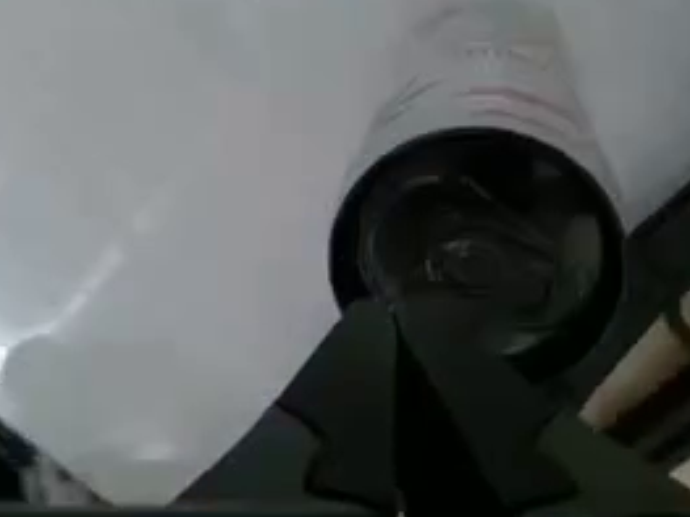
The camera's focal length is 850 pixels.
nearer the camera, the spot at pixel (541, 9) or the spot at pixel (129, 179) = the spot at pixel (541, 9)
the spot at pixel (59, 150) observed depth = 12 in
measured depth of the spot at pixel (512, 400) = 3 in
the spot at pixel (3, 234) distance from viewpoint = 13 in
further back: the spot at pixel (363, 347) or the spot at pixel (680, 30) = the spot at pixel (680, 30)
